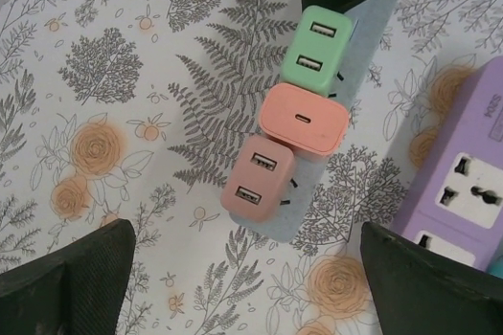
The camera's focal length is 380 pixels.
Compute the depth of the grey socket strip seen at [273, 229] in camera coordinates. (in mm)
Roughly 227 millimetres.
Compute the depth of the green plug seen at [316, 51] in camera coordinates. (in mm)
Roughly 183 millimetres.
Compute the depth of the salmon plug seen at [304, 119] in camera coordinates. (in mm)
Roughly 188 millimetres.
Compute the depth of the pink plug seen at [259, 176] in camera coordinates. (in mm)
Roughly 184 millimetres.
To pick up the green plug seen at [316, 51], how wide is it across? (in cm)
About 3 centimetres, judging by the image.
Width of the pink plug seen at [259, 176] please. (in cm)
It measures about 3 centimetres.
